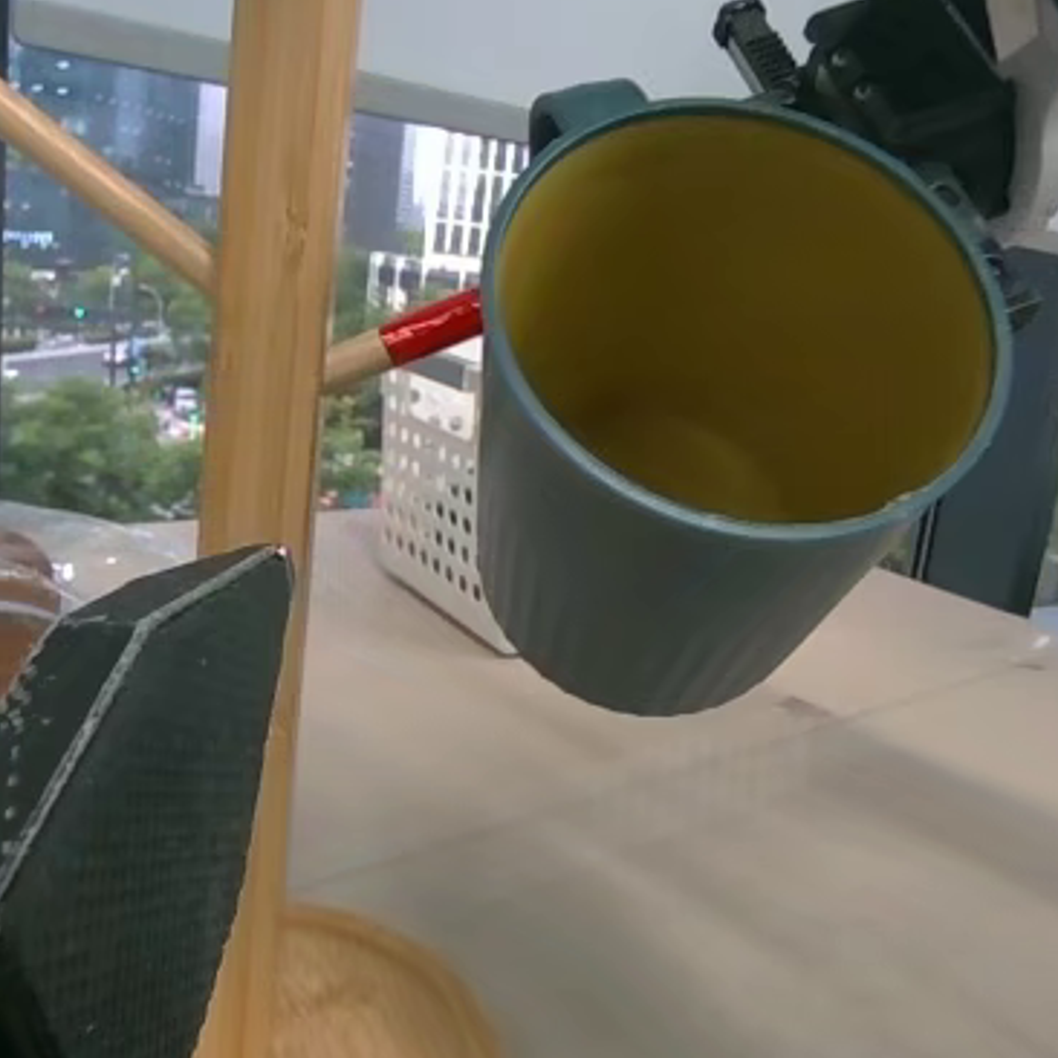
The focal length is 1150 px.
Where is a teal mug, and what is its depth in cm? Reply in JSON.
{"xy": [698, 466], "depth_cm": 23.8}
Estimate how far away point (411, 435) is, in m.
0.596
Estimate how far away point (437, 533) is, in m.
0.586
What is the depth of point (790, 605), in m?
0.178
